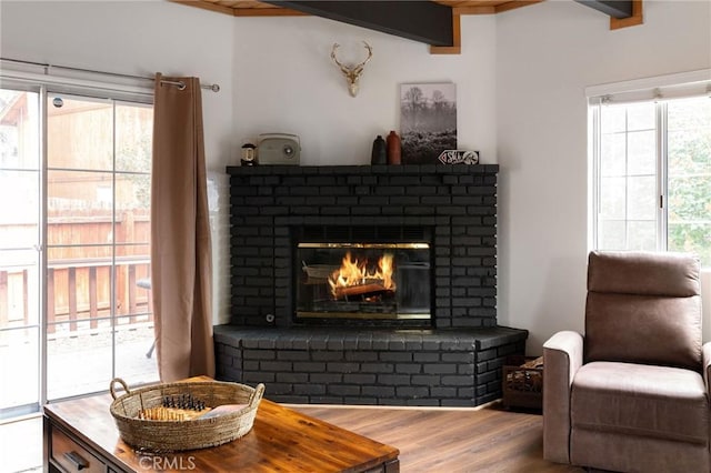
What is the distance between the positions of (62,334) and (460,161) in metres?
2.66

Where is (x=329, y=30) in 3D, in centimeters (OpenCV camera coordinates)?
(-18, -138, 433)

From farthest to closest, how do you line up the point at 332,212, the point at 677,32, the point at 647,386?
1. the point at 332,212
2. the point at 677,32
3. the point at 647,386

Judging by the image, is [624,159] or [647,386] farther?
[624,159]

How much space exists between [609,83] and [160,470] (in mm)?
3286

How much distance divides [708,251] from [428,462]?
199 centimetres

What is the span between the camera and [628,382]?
2789mm

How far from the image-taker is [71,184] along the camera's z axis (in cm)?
380

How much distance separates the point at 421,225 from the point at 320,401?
130cm

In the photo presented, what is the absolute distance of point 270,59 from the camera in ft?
14.4

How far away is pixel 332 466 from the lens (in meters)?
1.84

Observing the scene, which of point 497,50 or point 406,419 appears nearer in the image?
point 406,419

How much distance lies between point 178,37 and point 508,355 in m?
2.92

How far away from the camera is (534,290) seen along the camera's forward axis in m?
4.20

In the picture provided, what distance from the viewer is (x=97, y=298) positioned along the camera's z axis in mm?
3920

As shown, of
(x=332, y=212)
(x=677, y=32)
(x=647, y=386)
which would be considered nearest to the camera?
(x=647, y=386)

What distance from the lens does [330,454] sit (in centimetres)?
194

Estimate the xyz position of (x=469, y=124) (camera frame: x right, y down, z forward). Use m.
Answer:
(0.76, -0.75, 4.31)

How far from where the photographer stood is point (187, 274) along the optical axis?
4.02m

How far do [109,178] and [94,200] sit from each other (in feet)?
0.53

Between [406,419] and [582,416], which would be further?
[406,419]

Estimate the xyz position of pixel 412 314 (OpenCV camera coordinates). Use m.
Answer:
(0.38, 0.52, 4.29)

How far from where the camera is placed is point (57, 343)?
3801mm
